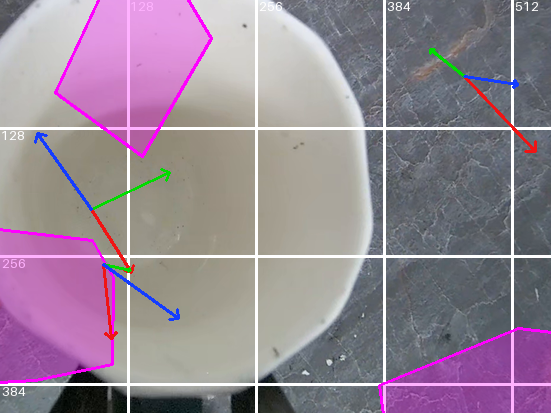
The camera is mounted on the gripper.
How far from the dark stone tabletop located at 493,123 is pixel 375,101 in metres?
Estimated: 0.084 meters.

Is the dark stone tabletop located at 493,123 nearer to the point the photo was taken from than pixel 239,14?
no

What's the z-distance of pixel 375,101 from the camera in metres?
Roughly 0.249 meters from the viewpoint.

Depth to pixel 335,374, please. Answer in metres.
0.217 meters from the camera.

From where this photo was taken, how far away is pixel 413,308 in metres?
The depth is 0.242 meters.

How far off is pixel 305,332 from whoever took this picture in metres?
0.080 meters.

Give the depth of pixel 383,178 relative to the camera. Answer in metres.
Looks like 0.245 meters.

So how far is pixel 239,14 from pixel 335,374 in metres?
About 0.176 meters, straight-line.

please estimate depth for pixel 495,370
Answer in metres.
Approximately 0.259 meters.

